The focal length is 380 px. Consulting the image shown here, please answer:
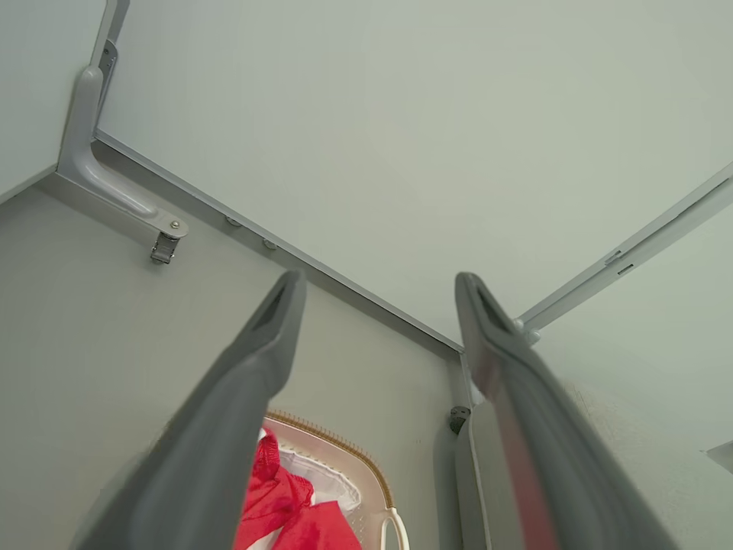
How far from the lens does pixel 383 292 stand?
33.76 inches

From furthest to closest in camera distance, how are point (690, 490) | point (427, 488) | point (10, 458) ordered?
point (427, 488), point (690, 490), point (10, 458)

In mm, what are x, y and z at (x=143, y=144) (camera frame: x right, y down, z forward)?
(-404, -238, 664)

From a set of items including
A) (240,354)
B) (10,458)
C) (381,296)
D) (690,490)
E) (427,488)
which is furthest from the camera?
(381,296)

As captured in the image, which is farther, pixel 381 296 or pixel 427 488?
pixel 381 296

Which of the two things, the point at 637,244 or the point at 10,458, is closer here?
the point at 10,458

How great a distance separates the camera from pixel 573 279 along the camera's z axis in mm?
813

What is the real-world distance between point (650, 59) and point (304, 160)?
1.884 feet

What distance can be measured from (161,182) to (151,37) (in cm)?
26.7

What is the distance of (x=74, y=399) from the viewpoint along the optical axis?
18.28 inches

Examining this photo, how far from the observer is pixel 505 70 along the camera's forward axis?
1.833 ft

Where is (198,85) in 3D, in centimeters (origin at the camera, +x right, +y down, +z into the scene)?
(-27.5, -31.2, 59.6)

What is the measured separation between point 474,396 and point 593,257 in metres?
0.406

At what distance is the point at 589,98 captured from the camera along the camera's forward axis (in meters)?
0.576

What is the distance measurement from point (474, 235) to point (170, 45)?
0.626 meters

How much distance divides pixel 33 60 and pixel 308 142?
14.74 inches

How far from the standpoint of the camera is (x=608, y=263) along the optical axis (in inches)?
31.05

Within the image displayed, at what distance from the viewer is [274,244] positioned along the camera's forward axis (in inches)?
31.30

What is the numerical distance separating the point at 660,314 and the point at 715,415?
0.568m

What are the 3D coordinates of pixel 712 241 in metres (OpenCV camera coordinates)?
(0.718, -0.068, 0.736)

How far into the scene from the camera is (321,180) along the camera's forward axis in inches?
27.20

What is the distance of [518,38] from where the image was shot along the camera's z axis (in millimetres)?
528

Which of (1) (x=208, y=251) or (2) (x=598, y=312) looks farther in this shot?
(2) (x=598, y=312)
